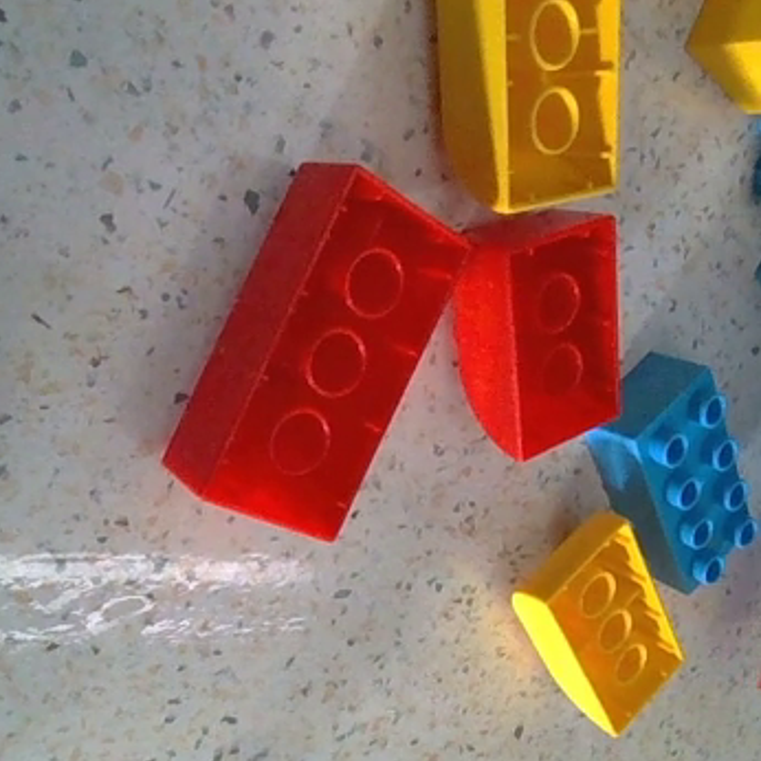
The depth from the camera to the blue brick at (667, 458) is 9 inches.
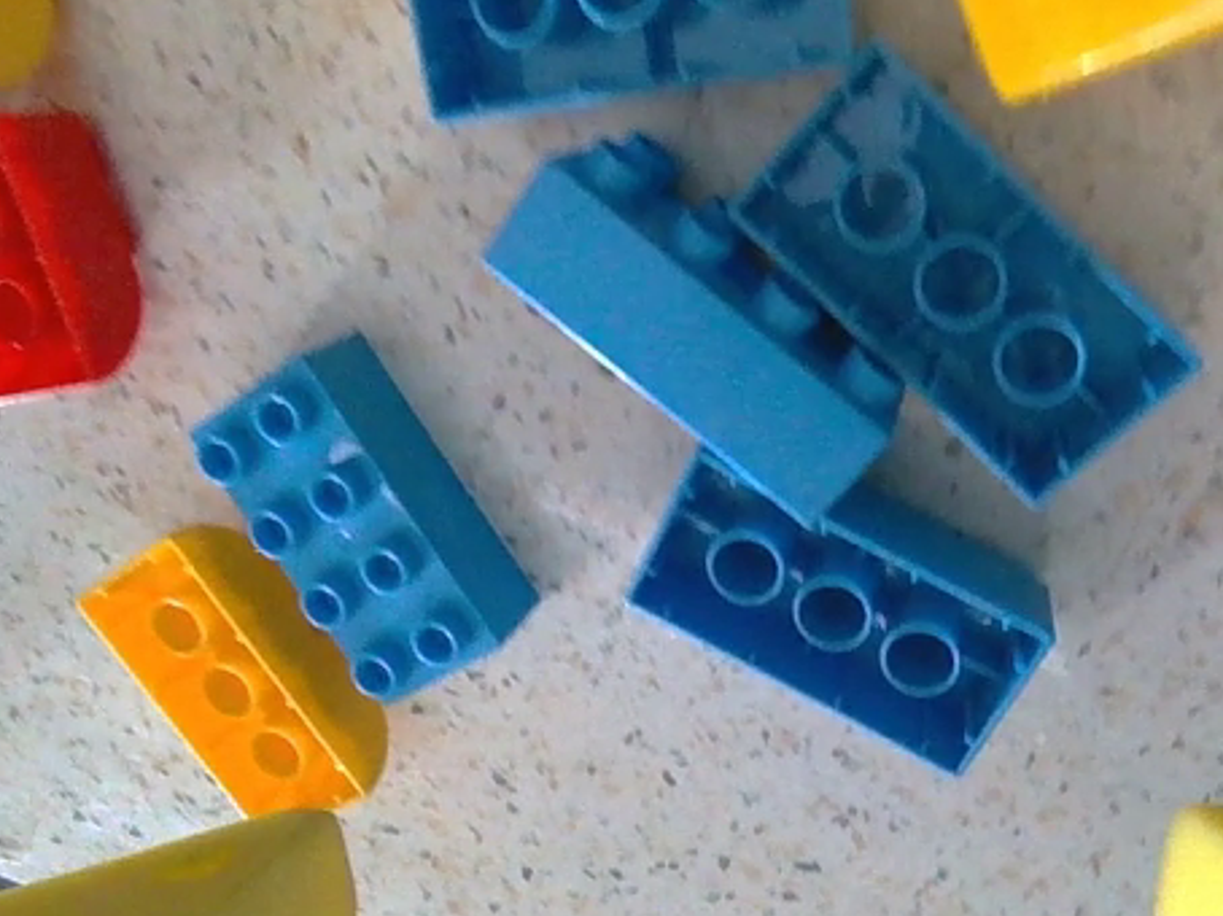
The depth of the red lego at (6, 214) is 7 inches.
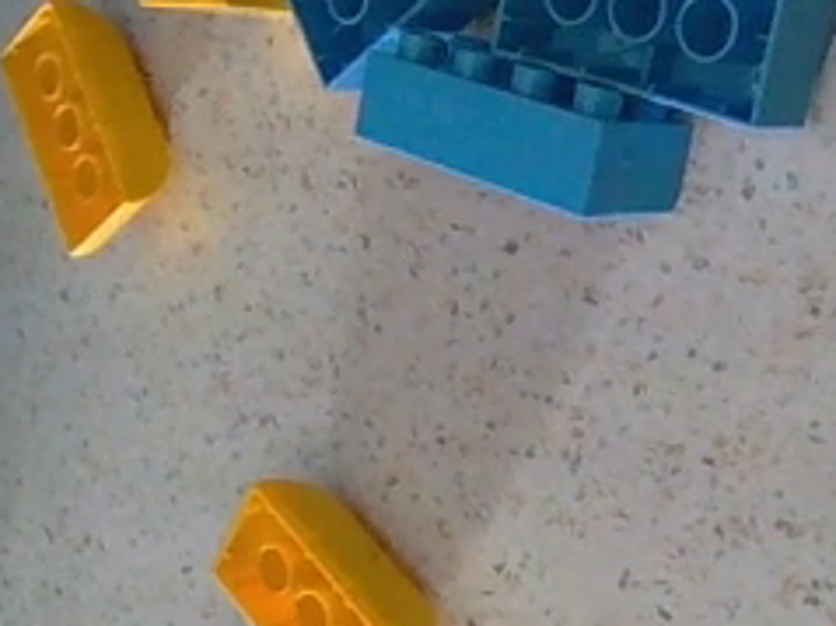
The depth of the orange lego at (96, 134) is 14 inches.
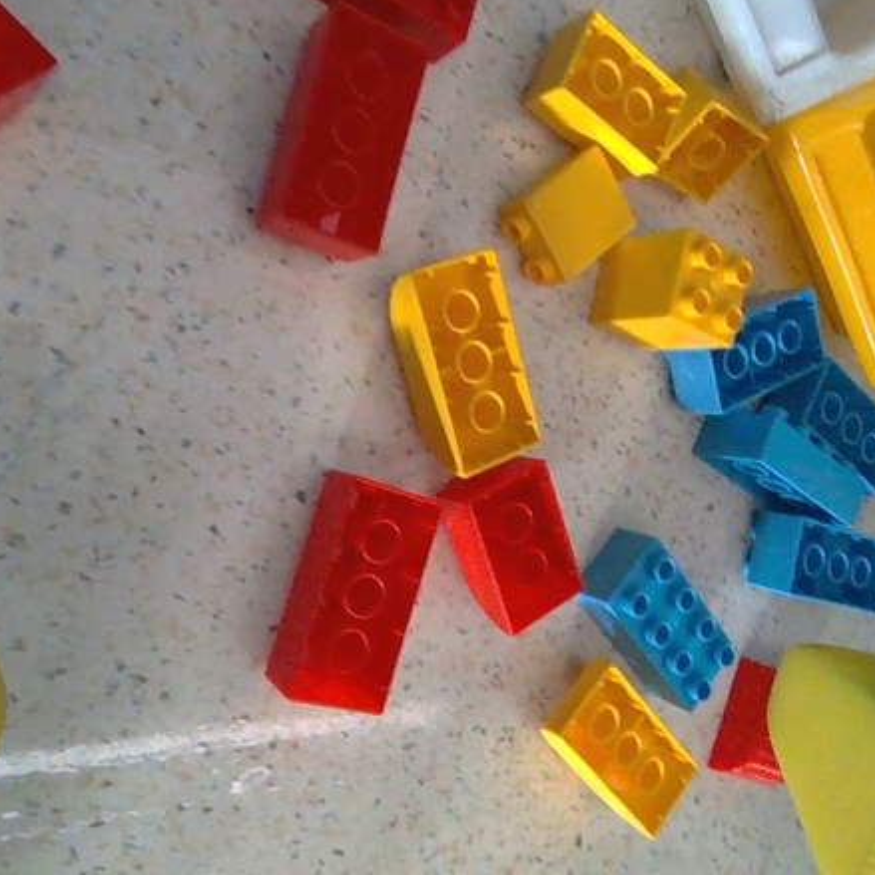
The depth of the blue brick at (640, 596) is 11 inches.
